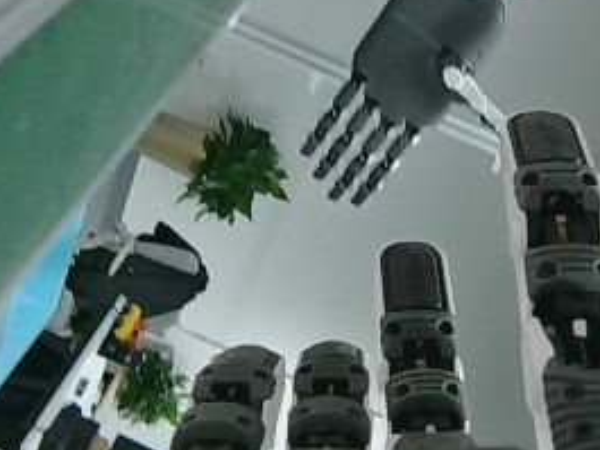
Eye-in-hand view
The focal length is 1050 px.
**Question:** If I'm looking through this camera, how far away is the point at column 438, row 342?
A: 9.0 inches
B: 5.3 inches
**Answer:** A: 9.0 inches

**Question:** What's the range from the camera to the point at column 365, row 405?
A: 0.9 inches
B: 8.7 inches
C: 1.9 inches
D: 4.1 inches
**Answer:** B: 8.7 inches

**Question:** Compute the depth of the point at column 549, row 154 in camera coordinates.
A: 20.0 inches
B: 8.1 inches
C: 5.1 inches
D: 12.7 inches
**Answer:** B: 8.1 inches

**Question:** Give me the range from the camera to the point at column 490, row 28.
A: 3.9 inches
B: 7.7 inches
C: 30.7 inches
D: 15.4 inches
**Answer:** C: 30.7 inches

**Question:** Range to the point at column 447, row 82?
A: 30.4 inches
B: 21.0 inches
**Answer:** A: 30.4 inches

